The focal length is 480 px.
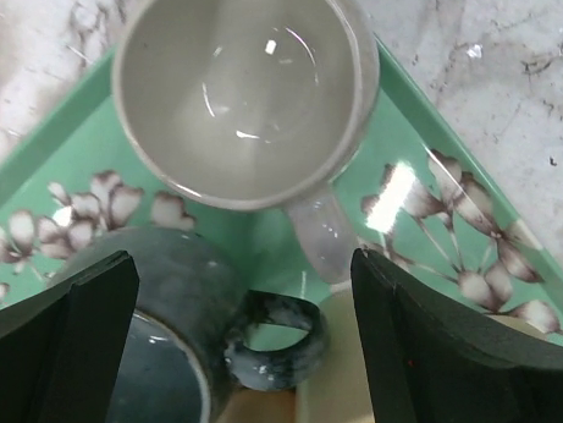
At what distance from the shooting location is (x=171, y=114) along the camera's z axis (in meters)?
0.17

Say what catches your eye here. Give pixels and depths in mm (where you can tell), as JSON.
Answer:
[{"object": "grey-blue cup", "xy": [158, 391], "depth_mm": 225}, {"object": "cream cup", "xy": [243, 78]}]

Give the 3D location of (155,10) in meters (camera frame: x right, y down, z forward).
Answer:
(-0.039, -0.062, 0.144)

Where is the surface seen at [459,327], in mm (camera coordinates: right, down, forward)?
(32, 20, 86)

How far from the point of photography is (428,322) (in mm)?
88

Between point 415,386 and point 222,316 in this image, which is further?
point 222,316

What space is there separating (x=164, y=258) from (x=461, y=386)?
145 mm

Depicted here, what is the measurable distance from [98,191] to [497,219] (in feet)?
0.67

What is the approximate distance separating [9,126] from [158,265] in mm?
129

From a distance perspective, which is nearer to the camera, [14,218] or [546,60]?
[546,60]

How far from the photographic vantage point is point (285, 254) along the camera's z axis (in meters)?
0.25

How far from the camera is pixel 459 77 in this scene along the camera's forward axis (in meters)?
0.23

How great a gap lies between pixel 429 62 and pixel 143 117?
139 mm

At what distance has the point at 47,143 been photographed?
0.776ft

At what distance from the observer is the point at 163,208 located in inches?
9.84

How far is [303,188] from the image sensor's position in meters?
0.15

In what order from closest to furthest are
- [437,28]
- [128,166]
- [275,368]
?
[275,368], [437,28], [128,166]

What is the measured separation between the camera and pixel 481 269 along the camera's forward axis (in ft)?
0.82
